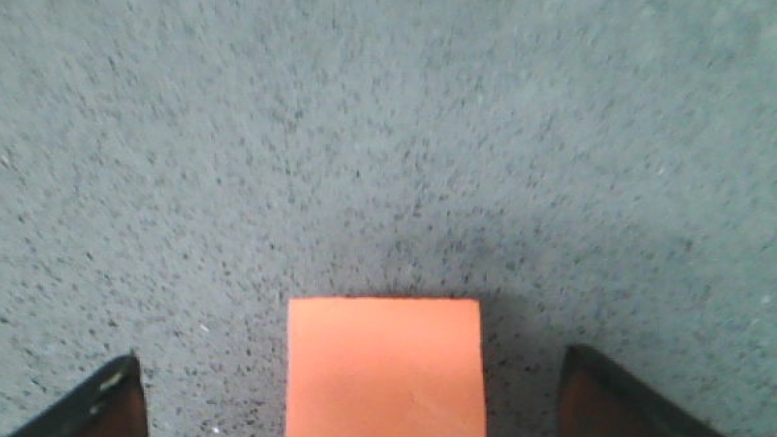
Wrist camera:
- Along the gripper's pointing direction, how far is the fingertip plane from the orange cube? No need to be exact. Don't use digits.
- six centimetres
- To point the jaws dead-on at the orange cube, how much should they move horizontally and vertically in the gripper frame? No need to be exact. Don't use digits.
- one centimetre to the right, five centimetres down
